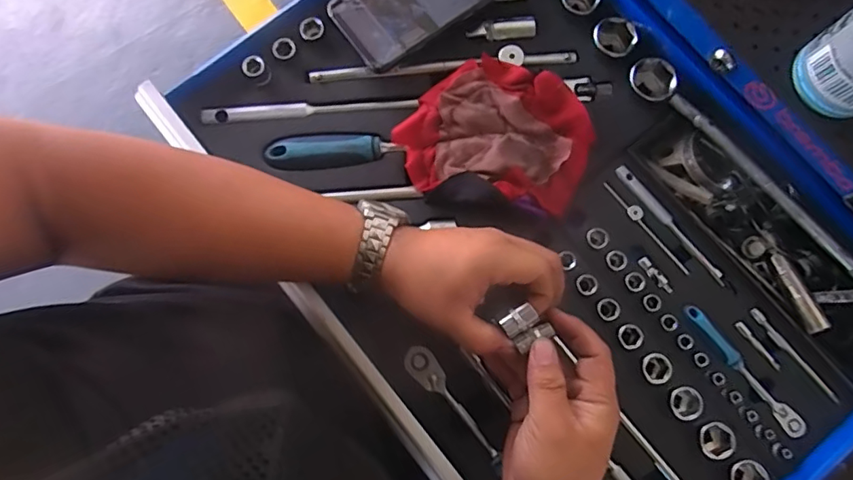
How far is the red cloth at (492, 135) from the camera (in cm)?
45.6
